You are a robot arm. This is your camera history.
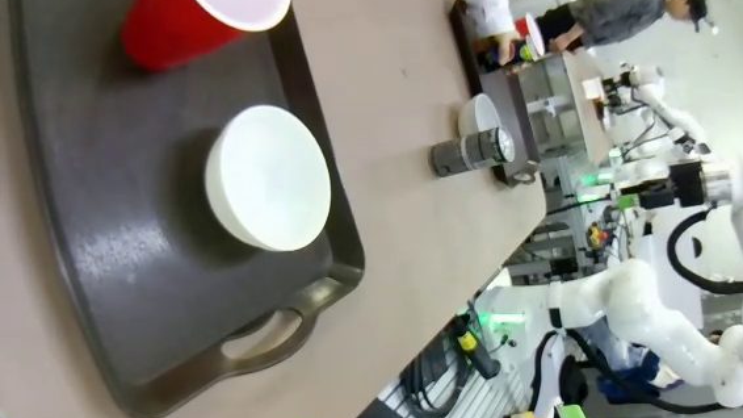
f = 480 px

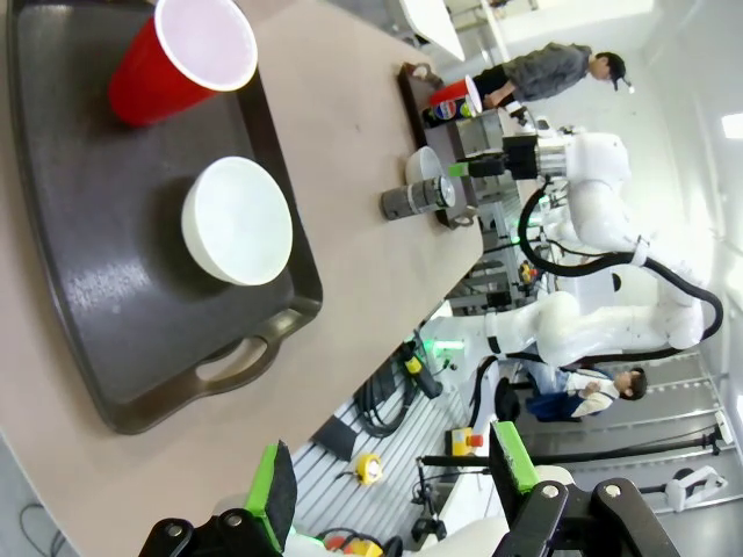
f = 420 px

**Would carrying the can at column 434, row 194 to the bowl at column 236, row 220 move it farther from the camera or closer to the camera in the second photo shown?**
Closer

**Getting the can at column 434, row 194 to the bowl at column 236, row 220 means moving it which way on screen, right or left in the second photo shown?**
Left

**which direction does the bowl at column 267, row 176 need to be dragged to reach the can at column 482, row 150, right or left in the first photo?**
Right

